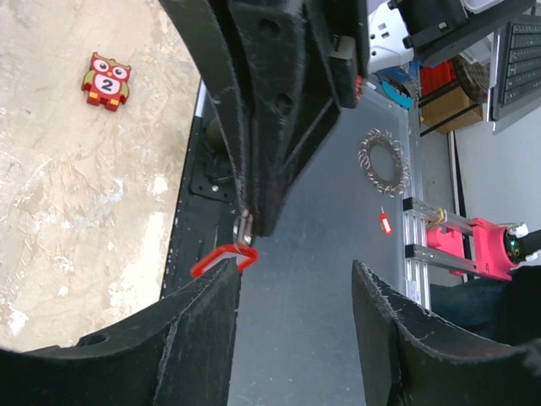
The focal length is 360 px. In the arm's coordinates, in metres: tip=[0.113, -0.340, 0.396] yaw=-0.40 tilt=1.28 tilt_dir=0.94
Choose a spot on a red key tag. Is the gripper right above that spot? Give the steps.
Red key tag: at (248, 254)
Spot straight below the gripper: (109, 316)
Error right in the image: about 0.000 m
Error up in the image: about 0.013 m
Image right, in the arm's axes = (cos(yaw), sin(yaw)) = (cos(-0.40), sin(-0.40)) = (0.921, -0.389)
Image up, in the arm's axes = (-sin(yaw), cos(yaw)) = (0.389, 0.921)
Move = error right * image right + error up * image up = 0.000 * (0.921, -0.389) + 0.013 * (0.389, 0.921) = (0.005, 0.012) m
New position = tip + move = (0.113, -0.340) + (0.005, 0.012) = (0.118, -0.328) m
Distance to move = sqrt(0.005^2 + 0.012^2) = 0.013 m
Lined up (within 0.02 m)? 0.013 < 0.02, so yes
